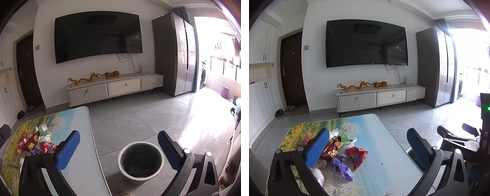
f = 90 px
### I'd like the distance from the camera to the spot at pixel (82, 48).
about 118.8 cm

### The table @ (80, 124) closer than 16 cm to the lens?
no

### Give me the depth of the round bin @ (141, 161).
about 54.7 cm

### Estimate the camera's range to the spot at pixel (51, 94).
about 135.3 cm

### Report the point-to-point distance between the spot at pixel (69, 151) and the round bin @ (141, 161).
about 61.5 cm

